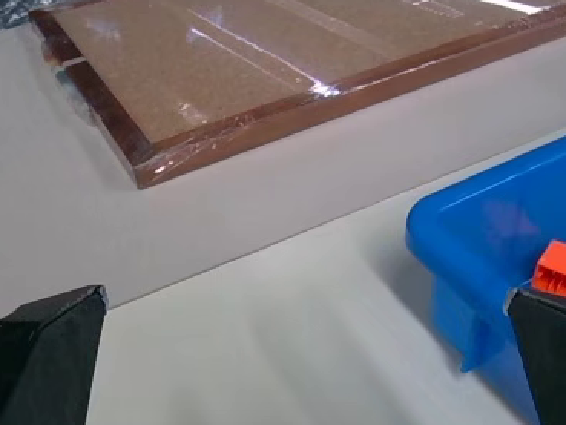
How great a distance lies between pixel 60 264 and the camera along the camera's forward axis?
28.7 centimetres

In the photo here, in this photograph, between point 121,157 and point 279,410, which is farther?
point 121,157

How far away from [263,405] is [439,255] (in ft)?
0.275

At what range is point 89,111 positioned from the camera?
1.255ft

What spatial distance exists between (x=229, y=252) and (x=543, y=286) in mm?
139

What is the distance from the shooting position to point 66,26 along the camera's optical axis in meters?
0.477

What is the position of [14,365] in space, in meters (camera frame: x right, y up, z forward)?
(-0.031, -0.018, 0.067)

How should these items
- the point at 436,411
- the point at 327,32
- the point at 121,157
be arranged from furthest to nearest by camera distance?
the point at 327,32, the point at 121,157, the point at 436,411

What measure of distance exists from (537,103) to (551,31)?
3.48 inches

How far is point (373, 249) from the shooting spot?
28.0cm

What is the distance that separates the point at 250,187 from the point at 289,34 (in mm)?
162

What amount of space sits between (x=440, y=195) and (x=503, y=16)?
274 mm

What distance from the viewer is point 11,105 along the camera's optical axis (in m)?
0.413

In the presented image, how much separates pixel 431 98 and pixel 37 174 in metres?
0.241

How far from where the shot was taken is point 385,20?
1.479 ft

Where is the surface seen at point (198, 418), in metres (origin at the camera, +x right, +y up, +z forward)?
(-0.031, -0.076, 0.216)

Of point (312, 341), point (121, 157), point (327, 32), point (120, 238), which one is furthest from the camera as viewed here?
point (327, 32)

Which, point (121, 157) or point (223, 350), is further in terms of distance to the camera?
point (121, 157)

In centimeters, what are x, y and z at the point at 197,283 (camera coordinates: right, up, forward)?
(-3.9, -3.2, 26.9)

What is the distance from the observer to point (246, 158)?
0.349m

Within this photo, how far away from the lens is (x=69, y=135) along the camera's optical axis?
0.379 metres

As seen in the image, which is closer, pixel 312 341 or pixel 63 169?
pixel 312 341

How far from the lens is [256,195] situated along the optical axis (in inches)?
12.67
